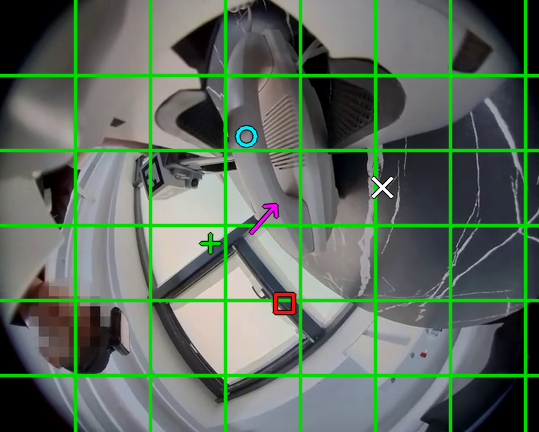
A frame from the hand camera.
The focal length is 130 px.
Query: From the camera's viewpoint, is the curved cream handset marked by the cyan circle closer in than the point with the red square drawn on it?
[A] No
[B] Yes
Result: B
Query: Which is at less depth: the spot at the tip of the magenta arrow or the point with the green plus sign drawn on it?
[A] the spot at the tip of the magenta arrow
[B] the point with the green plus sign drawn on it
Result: A
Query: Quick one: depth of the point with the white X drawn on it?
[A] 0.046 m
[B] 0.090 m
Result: B
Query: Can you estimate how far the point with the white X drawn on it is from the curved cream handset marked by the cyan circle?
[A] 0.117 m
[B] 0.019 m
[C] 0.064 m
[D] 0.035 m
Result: A
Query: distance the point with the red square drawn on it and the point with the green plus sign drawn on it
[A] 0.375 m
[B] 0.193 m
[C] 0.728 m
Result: C
